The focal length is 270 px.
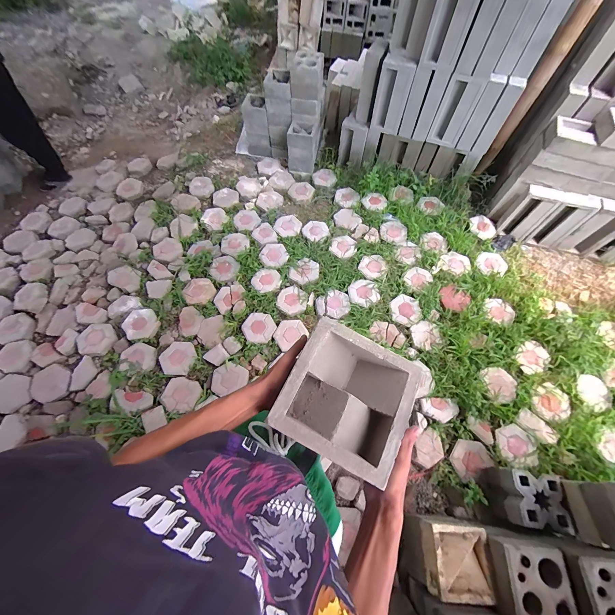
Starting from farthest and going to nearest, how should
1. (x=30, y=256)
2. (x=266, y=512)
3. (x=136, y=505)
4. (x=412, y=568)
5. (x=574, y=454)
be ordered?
(x=30, y=256), (x=574, y=454), (x=412, y=568), (x=266, y=512), (x=136, y=505)

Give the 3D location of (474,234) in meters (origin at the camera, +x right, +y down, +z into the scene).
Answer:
(1.159, -0.508, 1.857)

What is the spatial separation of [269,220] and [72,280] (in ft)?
4.31

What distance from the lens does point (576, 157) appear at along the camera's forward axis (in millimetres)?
1469

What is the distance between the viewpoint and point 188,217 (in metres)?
1.91

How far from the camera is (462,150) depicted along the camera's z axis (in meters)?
1.79

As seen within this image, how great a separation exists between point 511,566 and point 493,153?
2.18m

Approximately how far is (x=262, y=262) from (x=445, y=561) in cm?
168.6

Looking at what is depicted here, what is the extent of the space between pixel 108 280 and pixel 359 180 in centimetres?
184.1

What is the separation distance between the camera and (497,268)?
1.75 m

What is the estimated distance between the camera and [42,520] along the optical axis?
0.17 m

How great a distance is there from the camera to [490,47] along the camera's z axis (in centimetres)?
137.3

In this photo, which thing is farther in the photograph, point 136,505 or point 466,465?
point 466,465

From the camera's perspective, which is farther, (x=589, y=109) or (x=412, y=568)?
(x=589, y=109)

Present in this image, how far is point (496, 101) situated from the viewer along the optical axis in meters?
1.53

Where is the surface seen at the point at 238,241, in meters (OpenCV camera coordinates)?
(-0.488, -0.469, 1.900)

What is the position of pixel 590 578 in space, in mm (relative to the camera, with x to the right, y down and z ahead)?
(866, 830, 819)

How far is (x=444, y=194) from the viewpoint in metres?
1.96

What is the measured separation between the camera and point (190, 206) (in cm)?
191.1

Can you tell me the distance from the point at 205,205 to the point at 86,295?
0.99m

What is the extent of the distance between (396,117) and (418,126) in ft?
0.51

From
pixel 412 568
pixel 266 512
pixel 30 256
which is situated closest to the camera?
pixel 266 512

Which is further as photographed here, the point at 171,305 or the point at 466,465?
the point at 171,305
